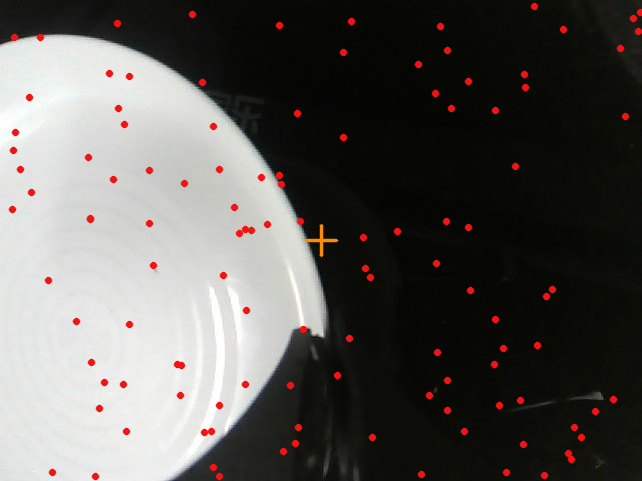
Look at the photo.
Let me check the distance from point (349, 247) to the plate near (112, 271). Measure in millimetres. 85 millimeters
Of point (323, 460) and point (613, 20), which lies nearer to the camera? Point (323, 460)
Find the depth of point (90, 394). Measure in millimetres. 155 millimeters
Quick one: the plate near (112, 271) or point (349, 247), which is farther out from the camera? Point (349, 247)
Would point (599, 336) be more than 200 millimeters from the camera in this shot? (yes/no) No
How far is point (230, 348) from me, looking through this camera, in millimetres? 146 millimeters
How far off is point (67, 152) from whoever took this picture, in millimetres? 157 millimeters
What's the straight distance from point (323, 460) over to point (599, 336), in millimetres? 132 millimeters
